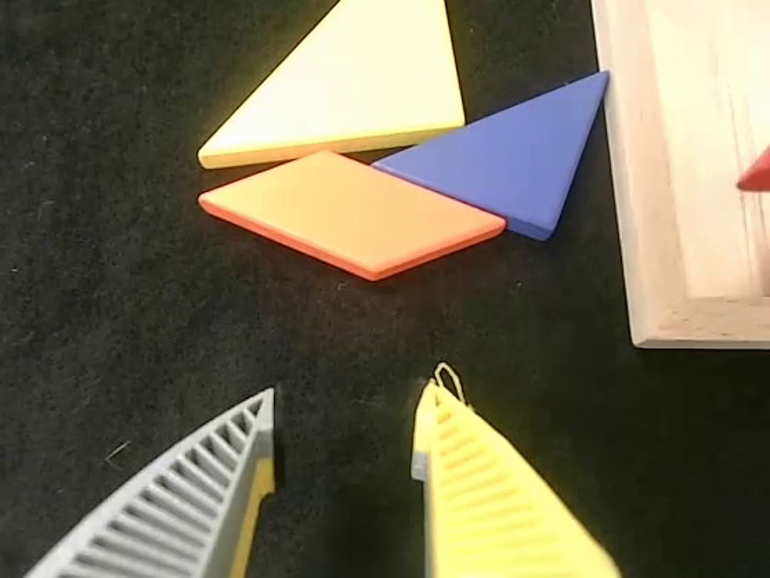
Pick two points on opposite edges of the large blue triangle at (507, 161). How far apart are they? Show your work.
Physical size ≈ 3.5 cm
Edge pixels: (489, 116), (538, 238)
Size in the image = √((538 - 489)² + (238 - 116)²) = 131 px
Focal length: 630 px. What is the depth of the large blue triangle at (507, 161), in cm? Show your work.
Depth = focal length × physical size / size in the image = 630 × 3.5 / 131 = 16.8 cm
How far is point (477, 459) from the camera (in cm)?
10.8
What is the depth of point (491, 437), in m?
0.11
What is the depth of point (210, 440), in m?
0.12
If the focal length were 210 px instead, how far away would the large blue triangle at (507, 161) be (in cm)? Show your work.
Depth = focal length × physical size / size in the image = 210 × 3.5 / 131 = 5.6 cm
